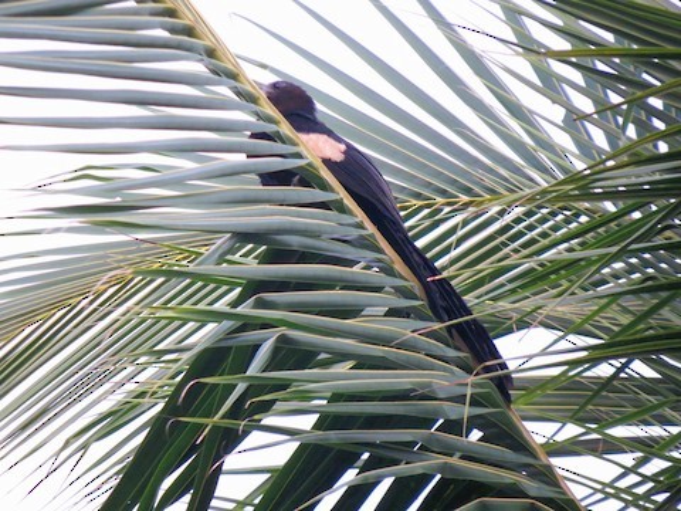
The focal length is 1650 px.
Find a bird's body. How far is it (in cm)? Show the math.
Location: (385, 223)
Edges: (274, 84), (510, 399)
Apparent span = sqrt((510 - 274)^2 + (399 - 84)^2) = 394 px
Actual span: about 40.0 cm
Distance = focal length * actual span / apparent span = 1650 * 40.0 / 394 = 167.5 cm
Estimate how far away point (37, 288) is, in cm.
197.0
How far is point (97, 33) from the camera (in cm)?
143.8
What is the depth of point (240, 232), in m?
1.395
